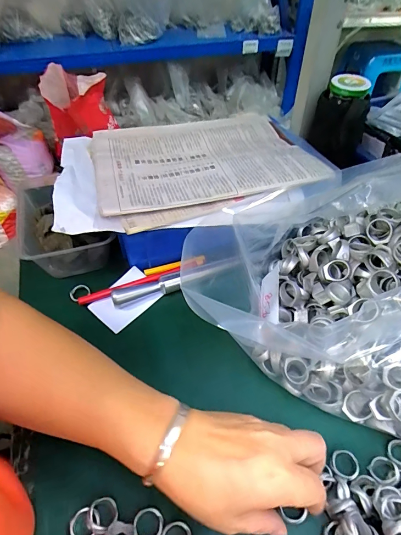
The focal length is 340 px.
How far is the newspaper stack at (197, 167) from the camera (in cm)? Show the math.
Edge pixels: (97, 206), (334, 171)
True size ≈ 31.1 cm
Size in the image = sqrt((334 - 97)^2 + (206 - 171)^2) = 240 px
Distance = focal length * true size / size in the image = 340 * 31.1 / 240 = 44.1 cm
